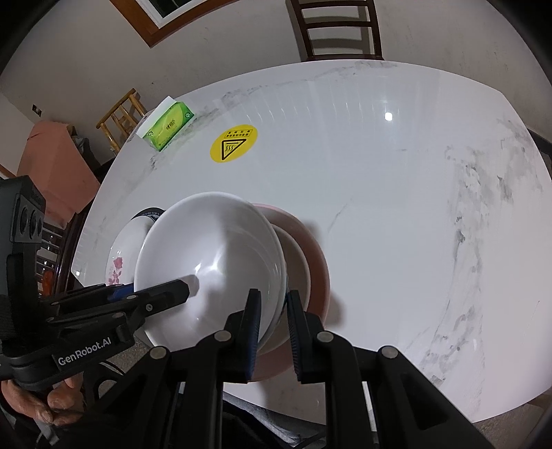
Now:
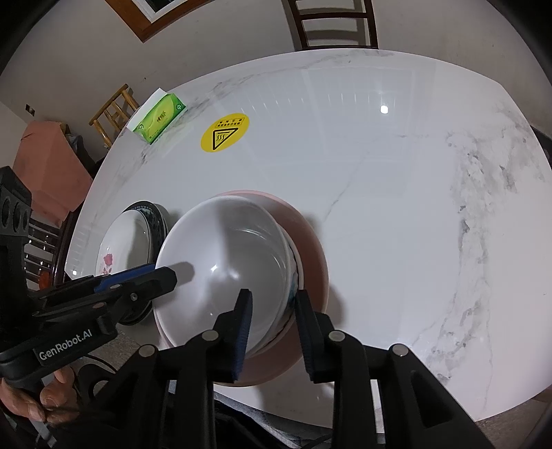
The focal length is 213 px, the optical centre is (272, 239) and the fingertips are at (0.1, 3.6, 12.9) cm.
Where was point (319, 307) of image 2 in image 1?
[319, 310]
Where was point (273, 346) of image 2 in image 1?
[278, 345]
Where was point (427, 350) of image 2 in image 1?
[422, 353]
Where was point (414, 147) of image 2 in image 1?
[414, 161]
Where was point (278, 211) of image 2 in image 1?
[285, 225]
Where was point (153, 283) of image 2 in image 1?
[166, 294]
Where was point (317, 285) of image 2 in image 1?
[318, 291]
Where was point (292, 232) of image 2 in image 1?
[297, 244]
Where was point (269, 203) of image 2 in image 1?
[274, 215]
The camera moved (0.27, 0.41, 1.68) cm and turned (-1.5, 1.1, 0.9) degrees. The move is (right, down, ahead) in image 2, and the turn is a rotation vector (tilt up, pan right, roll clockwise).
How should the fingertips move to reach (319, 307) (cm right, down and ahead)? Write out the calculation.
In image 1: (319, 310)
Lens distortion: small
Corrected for the turn = (319, 310) rotated by (1.5, -1.1, -0.9) degrees = (315, 303)
Shift in x = 315 - 319 = -4 px, too small to triangulate
Estimated depth: about 12.3 cm
Right of the camera: about 2.9 cm
Down from the camera: about 4.1 cm
From the fingertips = (right, down, depth) - fingertips = (2.9, 4.1, 12.3) - (0.1, 3.6, 12.9) = (2.8, 0.5, -0.6) cm
Is that point where the fingertips would close? maybe
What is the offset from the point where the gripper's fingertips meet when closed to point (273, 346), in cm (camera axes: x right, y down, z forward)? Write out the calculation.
In image 1: (278, 345)
Lens distortion: small
Corrected for the turn = (278, 345) rotated by (1.5, -1.1, -0.9) degrees = (275, 338)
Shift in y = 338 - 346 = -8 px, too small to triangulate
Estimated depth: about 12.1 cm
Right of the camera: about 0.0 cm
Down from the camera: about 6.7 cm
From the fingertips = (right, down, depth) - fingertips = (0.0, 6.7, 12.1) - (0.1, 3.6, 12.9) = (-0.1, 3.1, -0.8) cm
Is that point where the fingertips would close? no
